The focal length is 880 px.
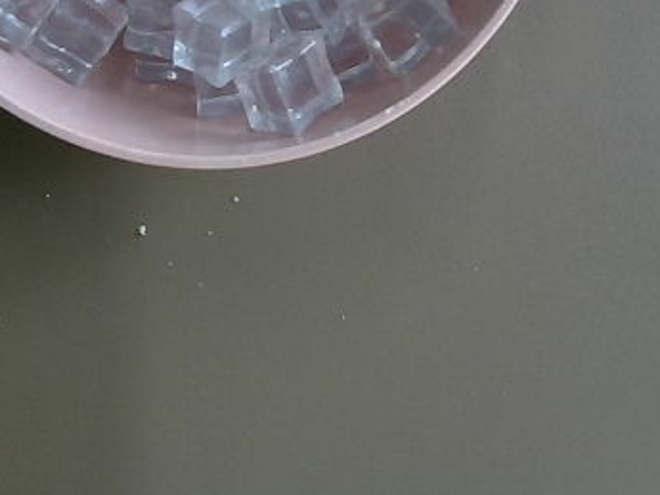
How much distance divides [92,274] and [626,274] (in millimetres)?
207

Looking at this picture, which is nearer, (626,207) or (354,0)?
(354,0)

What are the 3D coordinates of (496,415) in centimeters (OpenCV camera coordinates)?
(6.5, 6.6, 35.9)

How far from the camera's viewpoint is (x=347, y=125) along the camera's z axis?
24.2 cm

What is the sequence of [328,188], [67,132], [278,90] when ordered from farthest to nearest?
[328,188] → [278,90] → [67,132]

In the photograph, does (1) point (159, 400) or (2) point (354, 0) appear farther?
(1) point (159, 400)

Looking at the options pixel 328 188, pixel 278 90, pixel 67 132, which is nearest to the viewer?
pixel 67 132

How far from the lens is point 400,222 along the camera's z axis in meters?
0.344

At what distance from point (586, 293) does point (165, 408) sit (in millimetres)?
170

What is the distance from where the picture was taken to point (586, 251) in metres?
0.351

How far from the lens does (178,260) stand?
0.340 metres

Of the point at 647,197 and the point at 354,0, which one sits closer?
the point at 354,0

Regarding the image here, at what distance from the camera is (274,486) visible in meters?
0.358

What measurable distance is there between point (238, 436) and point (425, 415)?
0.074m

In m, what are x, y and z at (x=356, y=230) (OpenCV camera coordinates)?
(0.010, -0.007, 0.343)

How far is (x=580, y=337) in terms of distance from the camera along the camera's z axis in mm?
356

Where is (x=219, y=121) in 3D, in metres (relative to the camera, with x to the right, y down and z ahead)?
(-0.035, -0.040, 0.275)

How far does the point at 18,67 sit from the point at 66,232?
0.094 m

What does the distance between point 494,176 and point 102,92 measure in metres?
0.153

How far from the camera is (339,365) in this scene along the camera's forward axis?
1.153ft

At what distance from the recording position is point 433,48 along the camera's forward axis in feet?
0.838

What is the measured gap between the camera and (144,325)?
1.127ft

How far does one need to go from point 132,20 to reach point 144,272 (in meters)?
0.107
